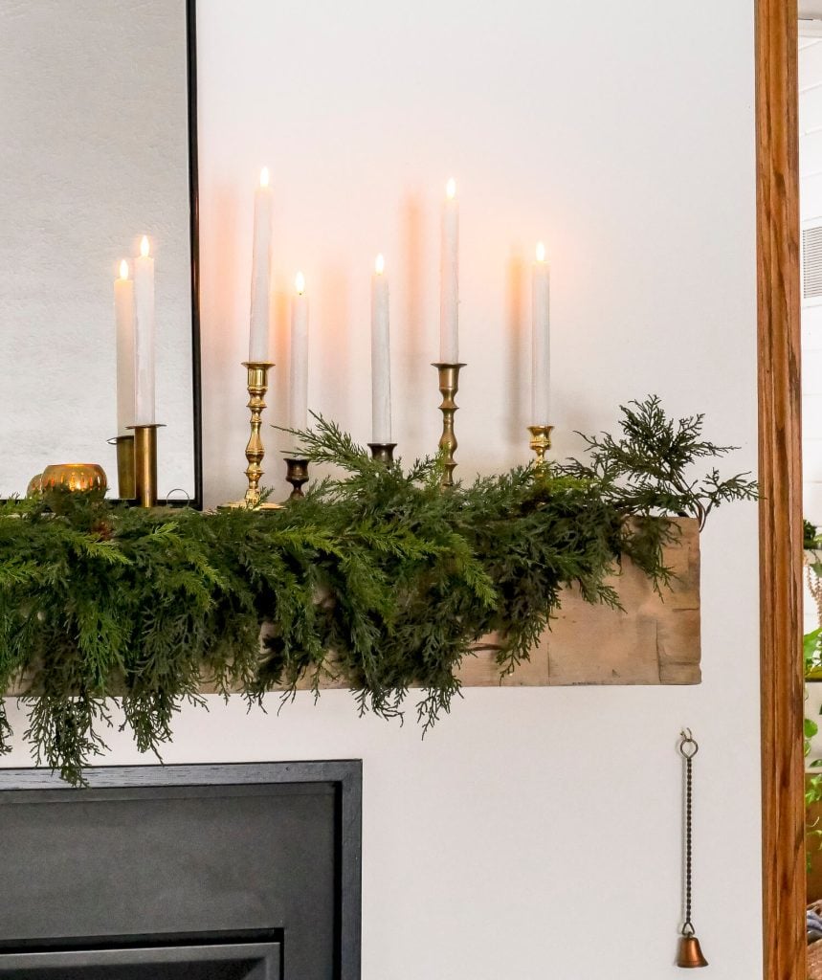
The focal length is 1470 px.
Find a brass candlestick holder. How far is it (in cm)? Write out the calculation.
Location: (255, 437)
Edge pixels: (252, 505), (257, 361)
Apparent span = √((257 − 252)² + (505 − 361)²) = 144 px
Actual span ≈ 17.4 cm
Distance = focal length × actual span / apparent span = 1470 × 17.4 / 144 = 177.6 cm
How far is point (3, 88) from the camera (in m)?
1.86
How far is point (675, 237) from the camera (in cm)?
198.9
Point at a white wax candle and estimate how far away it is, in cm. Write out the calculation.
Location: (261, 271)
Edge pixels: (257, 359), (263, 167)
Apparent span = √((263 − 257)² + (359 − 167)²) = 192 px
Actual span ≈ 22.8 cm
Distance = focal length × actual span / apparent span = 1470 × 22.8 / 192 = 174.6 cm
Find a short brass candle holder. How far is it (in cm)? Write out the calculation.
Location: (448, 416)
Edge pixels: (448, 486), (449, 364)
Apparent span = √((449 − 448)² + (486 − 364)²) = 122 px
Actual span ≈ 15.2 cm
Distance = focal length × actual span / apparent span = 1470 × 15.2 / 122 = 183.1 cm
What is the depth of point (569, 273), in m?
1.97
